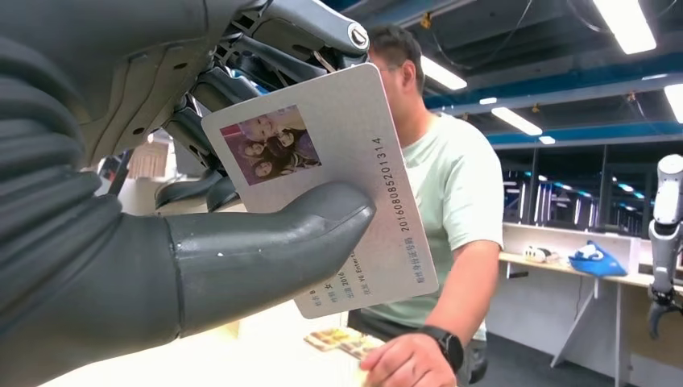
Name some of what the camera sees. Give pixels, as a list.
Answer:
- green shirt [451, 185]
- white ID card [353, 162]

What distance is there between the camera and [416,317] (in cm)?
84.4
